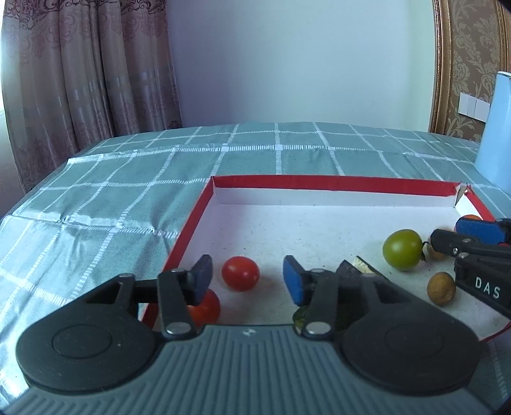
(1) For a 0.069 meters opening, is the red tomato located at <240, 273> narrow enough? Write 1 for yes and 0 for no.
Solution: 1
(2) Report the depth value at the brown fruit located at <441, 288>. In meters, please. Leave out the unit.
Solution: 0.125
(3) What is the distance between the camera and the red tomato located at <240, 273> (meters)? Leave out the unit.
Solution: 0.160
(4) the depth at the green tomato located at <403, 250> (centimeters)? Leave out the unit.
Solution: 15.5
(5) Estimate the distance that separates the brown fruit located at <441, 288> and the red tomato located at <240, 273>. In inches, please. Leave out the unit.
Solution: 6.1
